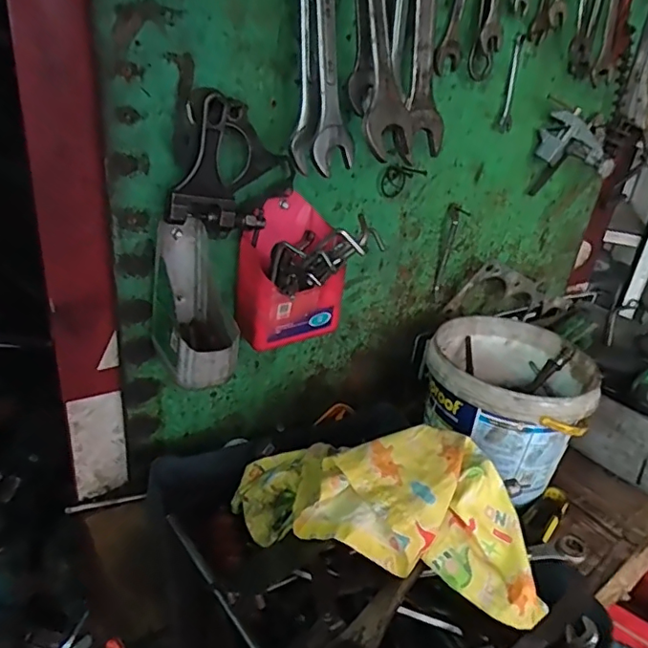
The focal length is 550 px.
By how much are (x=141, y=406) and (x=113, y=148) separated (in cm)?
28.3

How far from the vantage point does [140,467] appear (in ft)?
2.188

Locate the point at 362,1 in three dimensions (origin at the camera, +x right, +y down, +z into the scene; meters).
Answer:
(0.034, -0.286, 0.488)

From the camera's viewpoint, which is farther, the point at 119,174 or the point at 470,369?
the point at 470,369

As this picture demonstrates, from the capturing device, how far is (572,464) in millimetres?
809

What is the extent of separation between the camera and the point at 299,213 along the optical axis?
1.992ft

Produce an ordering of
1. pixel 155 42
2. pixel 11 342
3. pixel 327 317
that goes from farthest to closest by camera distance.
pixel 11 342
pixel 327 317
pixel 155 42

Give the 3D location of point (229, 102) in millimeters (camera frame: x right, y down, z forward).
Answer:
(-84, -198, 493)

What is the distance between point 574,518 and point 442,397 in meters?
0.250

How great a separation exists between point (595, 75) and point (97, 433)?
2.579 ft

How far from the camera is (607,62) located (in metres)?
0.740

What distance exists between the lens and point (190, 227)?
0.541 m

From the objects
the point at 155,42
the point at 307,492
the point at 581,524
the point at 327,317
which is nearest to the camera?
the point at 155,42

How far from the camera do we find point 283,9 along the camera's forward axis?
0.505 metres

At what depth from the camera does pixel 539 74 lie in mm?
733

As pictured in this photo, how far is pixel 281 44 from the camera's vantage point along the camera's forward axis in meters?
0.516

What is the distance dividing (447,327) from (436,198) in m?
0.176

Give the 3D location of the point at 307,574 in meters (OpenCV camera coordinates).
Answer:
(-0.017, 0.252, 0.553)

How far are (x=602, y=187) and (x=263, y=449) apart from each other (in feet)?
2.446

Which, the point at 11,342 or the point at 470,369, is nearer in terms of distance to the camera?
the point at 470,369

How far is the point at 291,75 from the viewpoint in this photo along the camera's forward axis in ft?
1.755

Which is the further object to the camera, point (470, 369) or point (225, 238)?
point (470, 369)

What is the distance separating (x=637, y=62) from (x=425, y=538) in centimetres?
80.3
